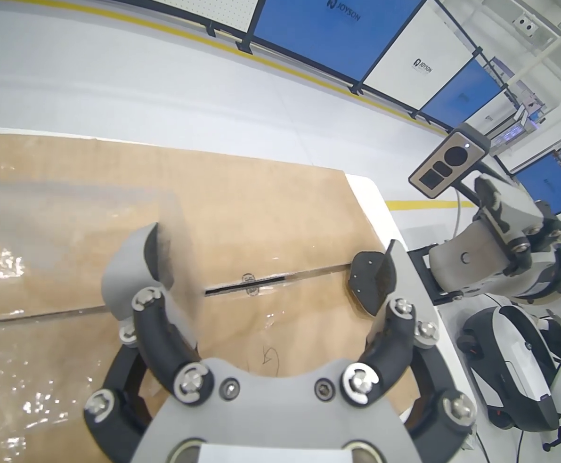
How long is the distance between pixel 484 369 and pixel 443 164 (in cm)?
173.0

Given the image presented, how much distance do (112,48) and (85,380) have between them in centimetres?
182.5

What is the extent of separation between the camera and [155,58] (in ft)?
4.427

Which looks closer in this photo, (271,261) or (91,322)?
(91,322)

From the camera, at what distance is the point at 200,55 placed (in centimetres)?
159.7

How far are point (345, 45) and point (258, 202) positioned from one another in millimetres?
2794

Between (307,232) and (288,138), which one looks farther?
(288,138)

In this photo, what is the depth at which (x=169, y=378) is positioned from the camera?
0.064 metres

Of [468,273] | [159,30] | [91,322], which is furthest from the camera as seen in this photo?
[159,30]

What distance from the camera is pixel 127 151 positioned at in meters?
0.156

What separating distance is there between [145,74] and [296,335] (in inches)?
65.77

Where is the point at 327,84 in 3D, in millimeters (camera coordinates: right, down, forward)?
(515, -1616, 2432)

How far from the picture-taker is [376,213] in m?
0.572

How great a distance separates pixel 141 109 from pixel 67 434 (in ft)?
4.630

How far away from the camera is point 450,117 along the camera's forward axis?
143.16 inches

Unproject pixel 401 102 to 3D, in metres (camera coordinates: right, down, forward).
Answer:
(1.683, -1.800, 3.082)

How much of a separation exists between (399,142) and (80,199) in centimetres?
313.7

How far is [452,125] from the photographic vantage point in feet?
12.628

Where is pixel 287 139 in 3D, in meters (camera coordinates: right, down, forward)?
(0.049, -0.673, 1.634)

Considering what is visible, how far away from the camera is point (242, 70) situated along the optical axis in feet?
5.797

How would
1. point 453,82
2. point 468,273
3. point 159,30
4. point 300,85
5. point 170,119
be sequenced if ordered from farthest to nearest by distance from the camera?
point 453,82 → point 300,85 → point 159,30 → point 170,119 → point 468,273

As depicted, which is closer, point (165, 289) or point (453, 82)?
point (165, 289)

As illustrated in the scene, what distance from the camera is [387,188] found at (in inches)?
78.69
